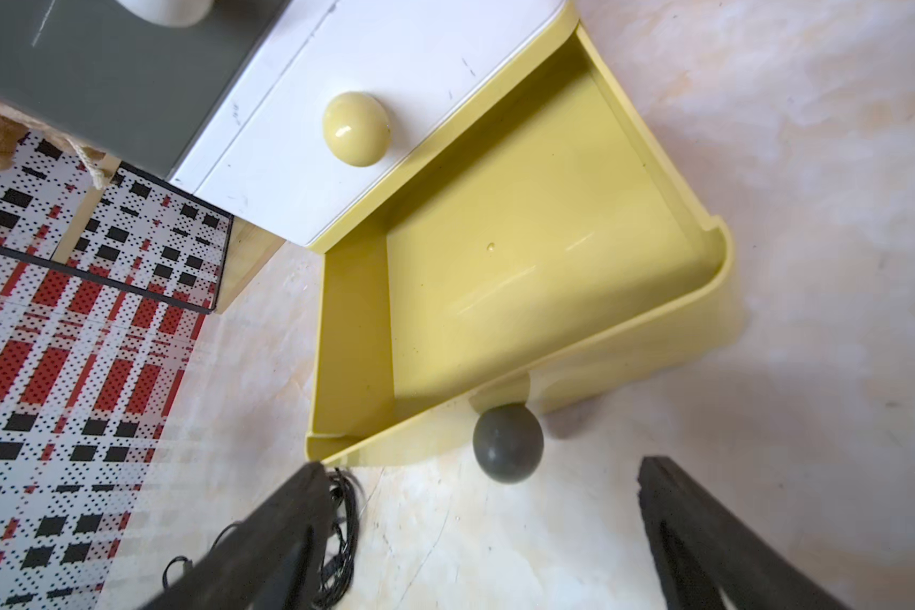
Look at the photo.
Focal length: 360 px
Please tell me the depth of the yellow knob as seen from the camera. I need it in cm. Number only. 14.9
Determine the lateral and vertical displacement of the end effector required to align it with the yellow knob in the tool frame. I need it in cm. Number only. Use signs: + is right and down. [-5.4, -7.7]
